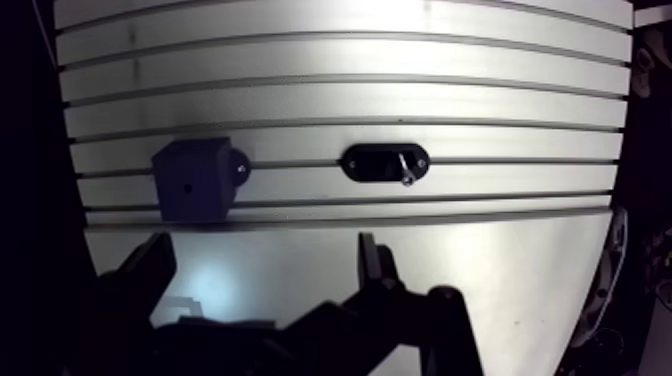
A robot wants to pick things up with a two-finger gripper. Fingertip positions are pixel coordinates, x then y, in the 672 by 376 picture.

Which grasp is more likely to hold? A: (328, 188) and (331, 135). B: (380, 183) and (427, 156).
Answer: B

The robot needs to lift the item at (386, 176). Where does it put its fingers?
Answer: [[370, 192], [440, 168]]

